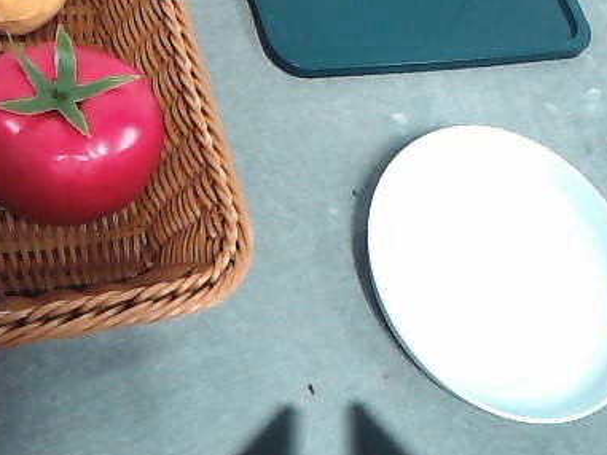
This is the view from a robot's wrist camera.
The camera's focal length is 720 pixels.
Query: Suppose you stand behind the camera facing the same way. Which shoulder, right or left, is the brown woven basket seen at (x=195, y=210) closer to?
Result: left
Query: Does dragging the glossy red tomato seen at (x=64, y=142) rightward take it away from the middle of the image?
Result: no
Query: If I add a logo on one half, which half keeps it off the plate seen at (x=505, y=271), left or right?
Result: left
